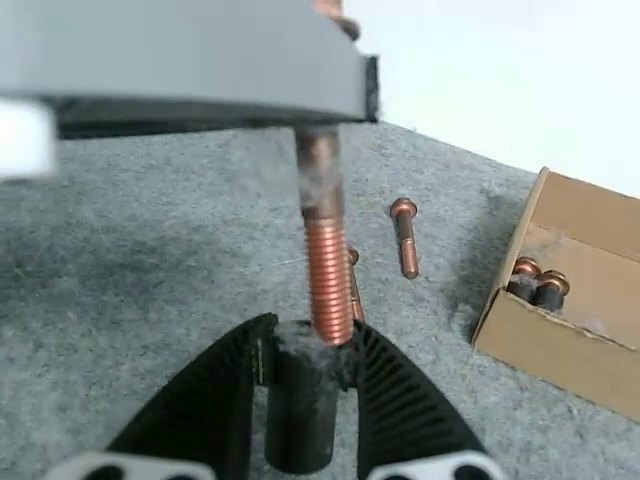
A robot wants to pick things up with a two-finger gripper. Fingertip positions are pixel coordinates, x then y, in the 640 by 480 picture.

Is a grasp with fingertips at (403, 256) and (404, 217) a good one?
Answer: No

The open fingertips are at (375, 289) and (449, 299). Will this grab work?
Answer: No

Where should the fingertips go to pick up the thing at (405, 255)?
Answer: [[383, 238], [427, 245]]

